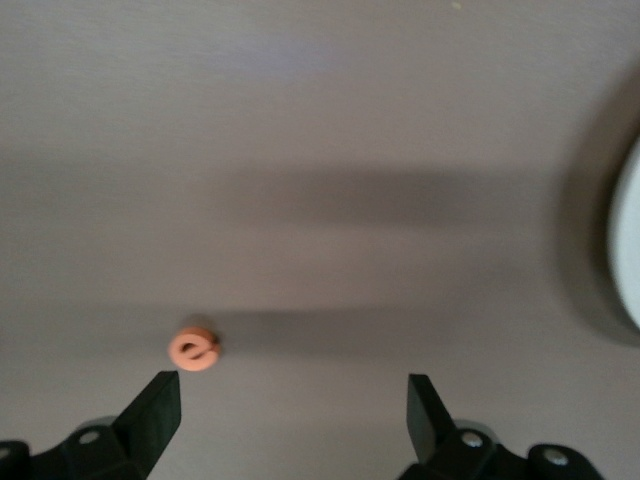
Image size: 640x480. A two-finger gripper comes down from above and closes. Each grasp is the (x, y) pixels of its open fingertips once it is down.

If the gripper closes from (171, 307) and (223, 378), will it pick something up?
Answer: Yes

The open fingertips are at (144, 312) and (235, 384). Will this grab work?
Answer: Yes

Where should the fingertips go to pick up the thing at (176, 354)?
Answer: [[156, 331], [235, 362]]

